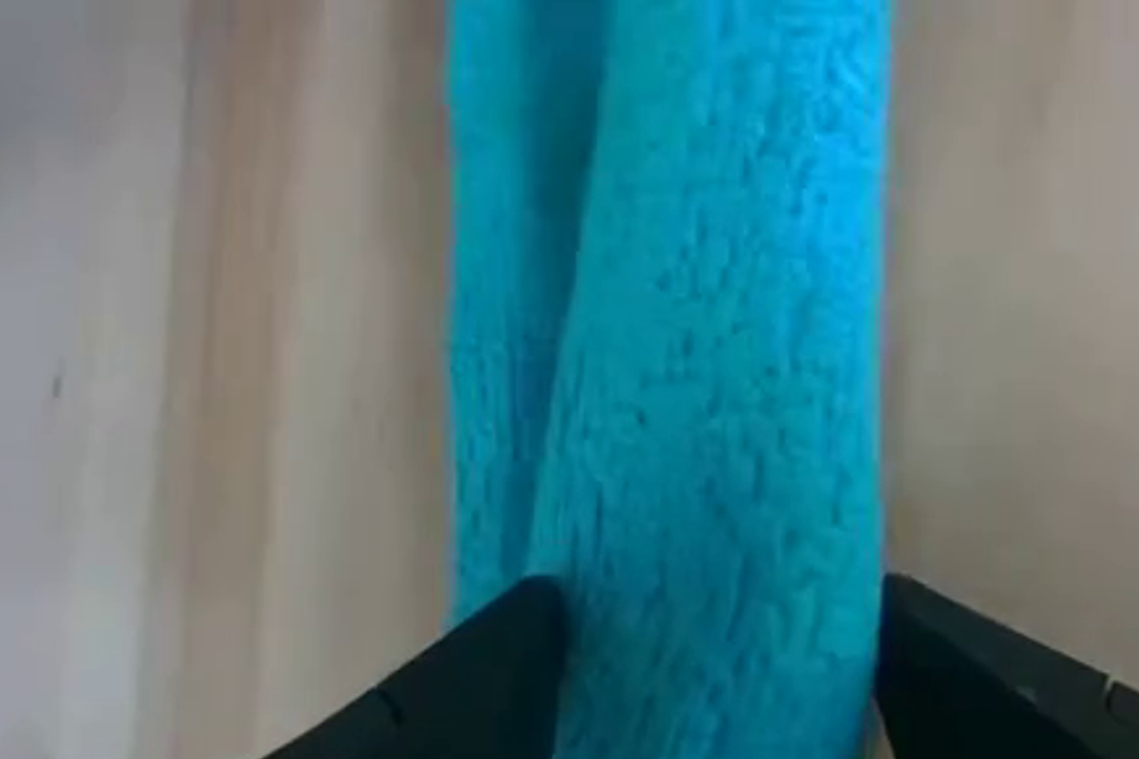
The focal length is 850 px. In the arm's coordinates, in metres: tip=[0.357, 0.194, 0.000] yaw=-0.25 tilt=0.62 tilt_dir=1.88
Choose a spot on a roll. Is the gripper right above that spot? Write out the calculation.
Roll: at (700, 524)
Where the gripper would land: (740, 611)
Error right in the picture ≈ 0.001 m
Error up in the picture ≈ 0.009 m
Picture right, in the arm's axes = (cos(yaw), sin(yaw)) = (cos(-0.25), sin(-0.25)) = (0.969, -0.247)
Picture up, in the arm's axes = (-sin(yaw), cos(yaw)) = (0.247, 0.969)
Move = error right · picture right + error up · picture up = 0.001 · (0.969, -0.247) + 0.009 · (0.247, 0.969) = (0.003, 0.008) m
Goal = tip + move = (0.357, 0.194) + (0.003, 0.008) = (0.360, 0.202) m
Distance to move = √(0.003² + 0.008²) = 0.009 m
Lined up (within 0.02 m)? 0.009 < 0.02, so yes
